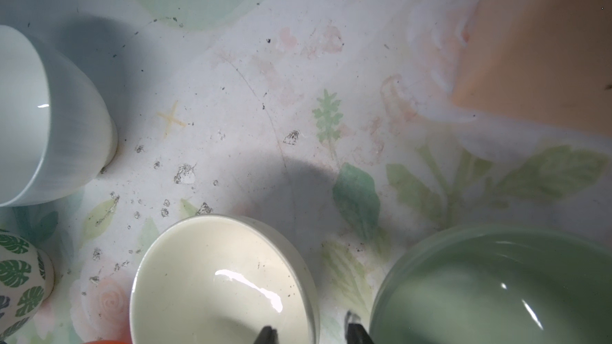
Left or right: which way must the jaws travel to line up with the cream bowl @ x=219, y=307?

left

From the jaws, how far left or right is the pale green bowl @ x=508, y=310 (cm)?

right 11.8 centimeters

In the direction the gripper is pointing, how far off is the pale green bowl @ x=508, y=310 (cm)?

3.3 centimeters

If the hand keeps moving straight where it points, how far until the fingertips are level with the cream bowl @ x=219, y=307 (cm)?

6.9 centimeters

